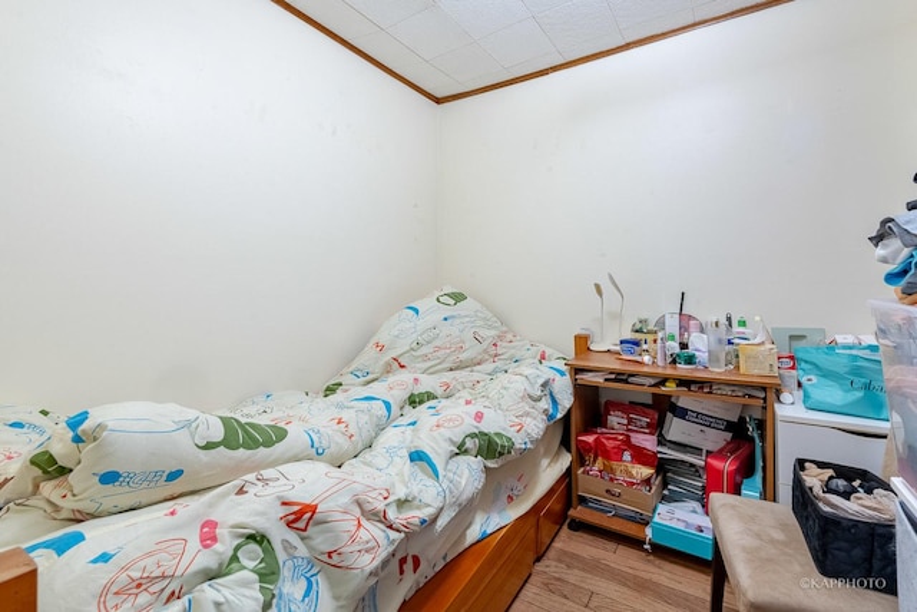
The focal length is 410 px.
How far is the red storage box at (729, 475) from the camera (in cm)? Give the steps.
Edge pixels: (752, 442), (707, 512)
Actual size ≈ 32.5 cm
Size in the image = √((752 − 707)² + (512 − 442)²) = 83 px
Distance = focal length × actual size ÷ size in the image = 410 × 32.5 ÷ 83 = 160.5 cm
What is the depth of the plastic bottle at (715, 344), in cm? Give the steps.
Edge pixels: (716, 319), (718, 371)
Actual size ≈ 21.7 cm
Size in the image = √((718 − 716)² + (371 − 319)²) = 52 px
Distance = focal length × actual size ÷ size in the image = 410 × 21.7 ÷ 52 = 171.1 cm
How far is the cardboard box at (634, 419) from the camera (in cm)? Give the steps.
Edge pixels: (602, 413), (658, 420)
Actual size ≈ 26.8 cm
Size in the image = √((658 − 602)² + (420 − 413)²) = 56 px
Distance = focal length × actual size ÷ size in the image = 410 × 26.8 ÷ 56 = 196.2 cm
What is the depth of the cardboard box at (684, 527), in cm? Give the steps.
Edge pixels: (647, 532), (712, 532)
Actual size ≈ 25.3 cm
Size in the image = 712 − 647 = 65 px
Distance = focal length × actual size ÷ size in the image = 410 × 25.3 ÷ 65 = 159.6 cm
